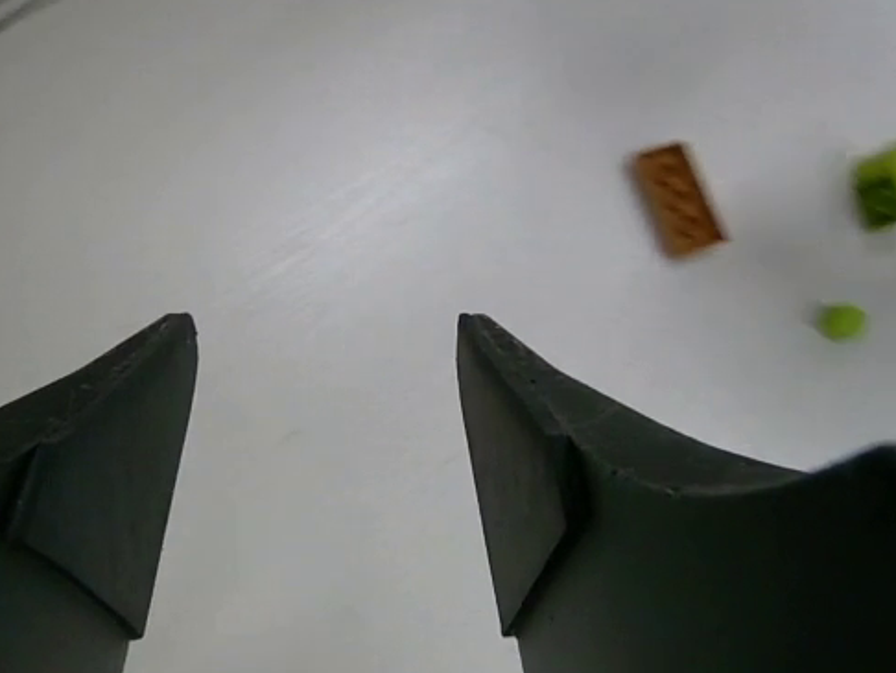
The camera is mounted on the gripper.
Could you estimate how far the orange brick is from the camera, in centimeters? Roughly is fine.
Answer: 41 centimeters
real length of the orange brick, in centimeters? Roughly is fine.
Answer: 6 centimeters
